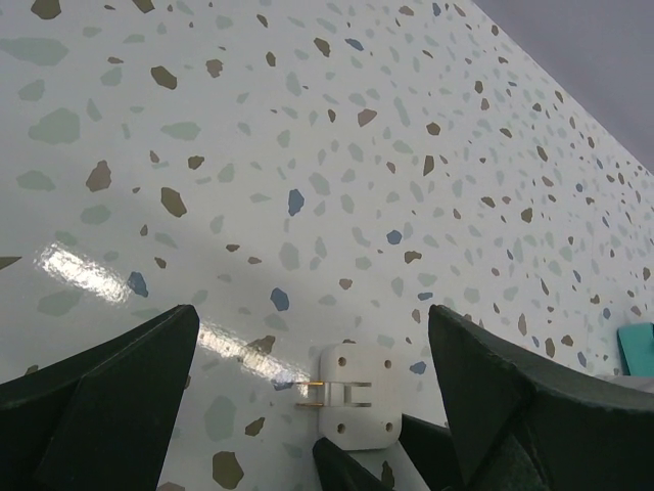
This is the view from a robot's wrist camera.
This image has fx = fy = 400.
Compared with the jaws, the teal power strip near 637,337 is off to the right.
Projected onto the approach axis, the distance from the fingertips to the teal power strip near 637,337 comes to 12.8 cm.
